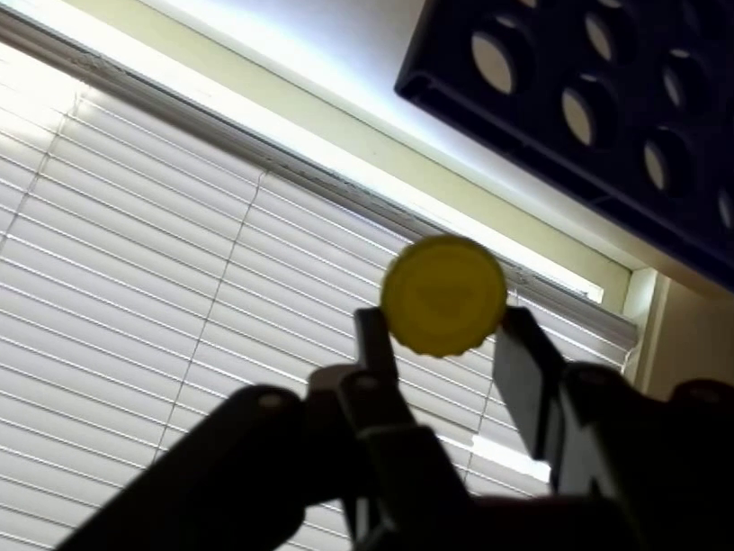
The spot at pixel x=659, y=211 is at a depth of 21.9 cm.
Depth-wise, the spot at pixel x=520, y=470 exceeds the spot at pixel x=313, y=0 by 18.3 cm.
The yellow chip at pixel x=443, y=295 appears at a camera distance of 16.4 cm.
